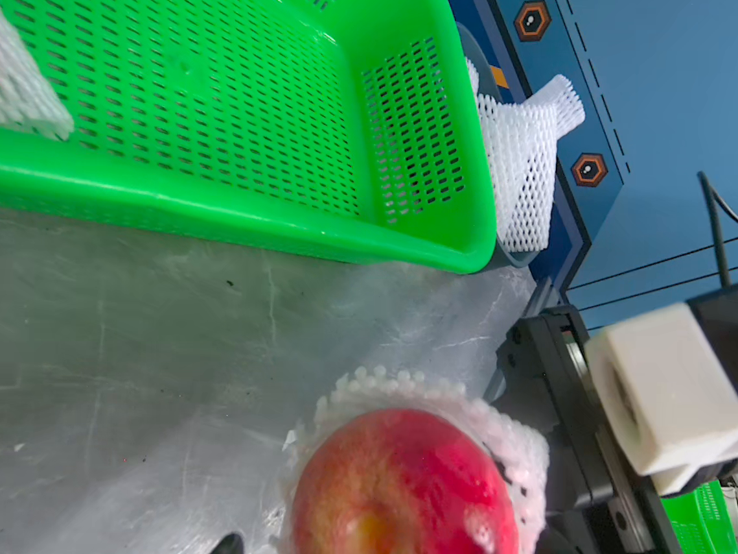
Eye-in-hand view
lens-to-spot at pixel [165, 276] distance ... 0.232 m
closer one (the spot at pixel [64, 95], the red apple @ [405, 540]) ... The red apple @ [405, 540]
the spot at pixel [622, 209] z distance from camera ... 0.595 m
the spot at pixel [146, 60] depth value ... 0.259 m
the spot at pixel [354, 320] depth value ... 0.325 m
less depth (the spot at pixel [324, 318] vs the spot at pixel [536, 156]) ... The spot at pixel [324, 318]
